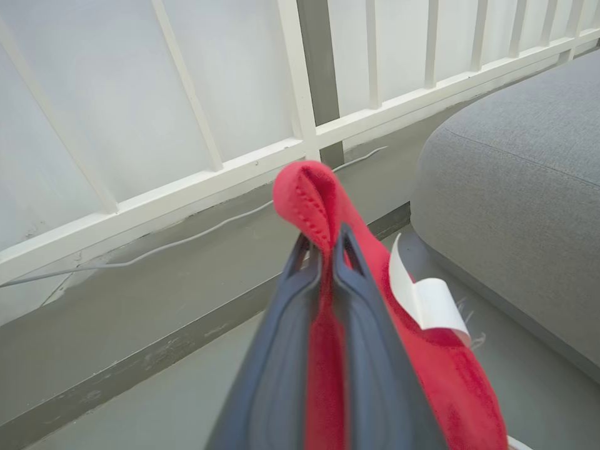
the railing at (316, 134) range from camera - 67.5 cm
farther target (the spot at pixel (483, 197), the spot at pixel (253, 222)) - the spot at pixel (253, 222)
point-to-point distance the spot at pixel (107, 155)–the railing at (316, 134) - 48.3 cm
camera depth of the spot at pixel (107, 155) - 70.6 cm
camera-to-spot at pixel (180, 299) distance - 61.2 cm
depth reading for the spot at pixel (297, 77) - 58.4 cm
